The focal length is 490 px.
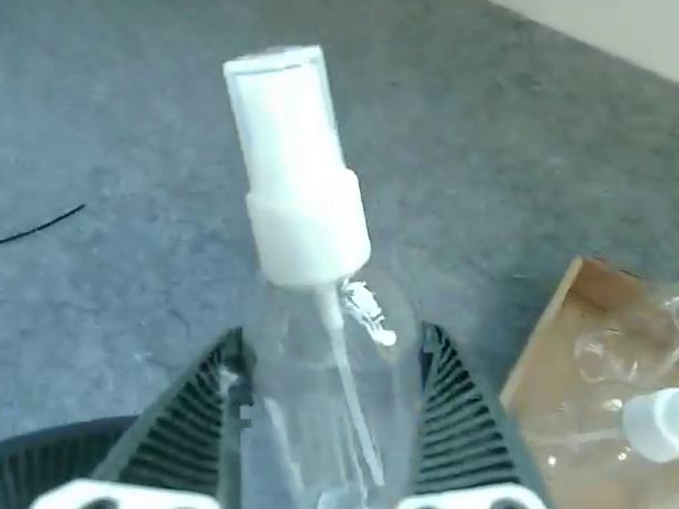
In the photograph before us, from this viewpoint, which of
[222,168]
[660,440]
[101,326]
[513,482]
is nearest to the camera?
[513,482]

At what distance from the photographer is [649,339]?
28.9 centimetres

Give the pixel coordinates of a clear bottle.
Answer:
(305, 368)

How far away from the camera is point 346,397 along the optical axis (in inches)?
4.66

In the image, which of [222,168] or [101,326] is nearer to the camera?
[101,326]

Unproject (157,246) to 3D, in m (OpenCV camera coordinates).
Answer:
(-0.126, -0.006, 0.346)

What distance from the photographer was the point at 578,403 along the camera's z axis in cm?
27.9

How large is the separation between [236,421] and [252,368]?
2.0 centimetres

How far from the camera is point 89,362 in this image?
317 mm

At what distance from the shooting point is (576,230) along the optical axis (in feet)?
1.058

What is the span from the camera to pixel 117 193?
0.367 metres

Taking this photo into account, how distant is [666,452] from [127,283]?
12.21 inches

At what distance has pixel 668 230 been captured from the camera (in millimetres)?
317

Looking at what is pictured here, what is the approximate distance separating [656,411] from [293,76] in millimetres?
183

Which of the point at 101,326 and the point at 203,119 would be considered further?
the point at 203,119

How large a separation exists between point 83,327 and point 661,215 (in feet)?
1.263

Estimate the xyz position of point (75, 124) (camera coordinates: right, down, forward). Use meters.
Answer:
(-0.209, -0.103, 0.398)

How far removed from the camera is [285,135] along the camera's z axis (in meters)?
0.094
